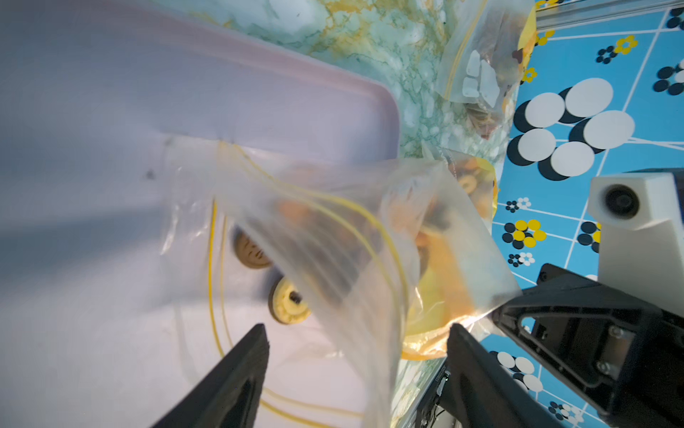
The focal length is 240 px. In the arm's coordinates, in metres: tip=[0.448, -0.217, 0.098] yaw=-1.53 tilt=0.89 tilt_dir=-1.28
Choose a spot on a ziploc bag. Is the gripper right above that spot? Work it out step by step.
Ziploc bag: pixel (488, 49)
Where the gripper would land: (254, 267)
Gap right in the picture ≈ 0.310 m
Gap up in the picture ≈ 0.162 m
Picture right, in the arm's axes = (cos(yaw), sin(yaw)) = (cos(-1.53), sin(-1.53)) = (0.041, -0.999)
Picture up, in the arm's axes = (-sin(yaw), cos(yaw)) = (0.999, 0.041)
Move = gap right · picture right + gap up · picture up = 0.310 · (0.041, -0.999) + 0.162 · (0.999, 0.041) = (0.175, -0.303) m
Target = tip + move = (0.448, -0.217) + (0.175, -0.303) = (0.623, -0.520) m
Length of the move = √(0.175² + (-0.303)²) = 0.350 m
Lined up (within 0.02 m)? 0.350 ≥ 0.02, so no
